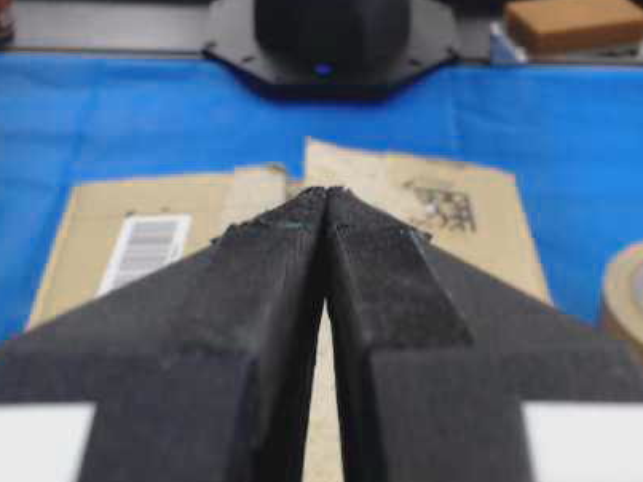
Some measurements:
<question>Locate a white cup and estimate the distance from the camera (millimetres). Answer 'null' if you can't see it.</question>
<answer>null</answer>
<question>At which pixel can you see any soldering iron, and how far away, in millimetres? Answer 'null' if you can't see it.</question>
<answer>null</answer>
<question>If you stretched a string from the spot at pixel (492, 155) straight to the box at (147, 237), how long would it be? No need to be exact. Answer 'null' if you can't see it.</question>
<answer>Best guess: 332 millimetres.</answer>
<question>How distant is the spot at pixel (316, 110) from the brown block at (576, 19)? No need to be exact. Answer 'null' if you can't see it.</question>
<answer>242 millimetres</answer>
